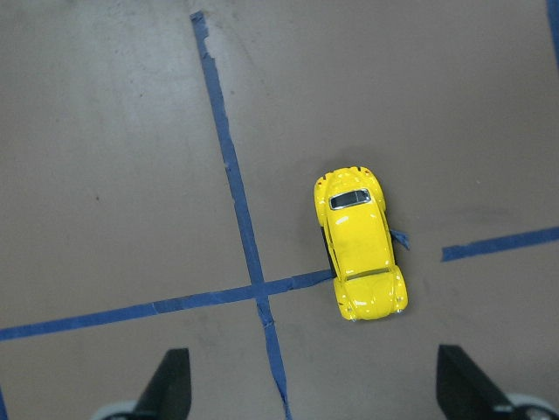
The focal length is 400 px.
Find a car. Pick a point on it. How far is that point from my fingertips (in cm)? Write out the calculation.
Where the fingertips would meet: at (312, 359), depth ≈ 16.0 cm
Car: at (369, 284), depth ≈ 27.2 cm
Ahead = object depth - fingertip depth = 27.2 - 16.0 = 11.2 cm
Right of the fingertips ≈ 4.7 cm
Down from the fingertips ≈ -0.8 cm
Distance = √(ahead² + right² + down²) = √(11.2² + 4.7² + (-0.8)²) = 12.2 cm
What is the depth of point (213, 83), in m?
0.299
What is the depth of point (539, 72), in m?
0.273
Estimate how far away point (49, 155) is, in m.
0.317
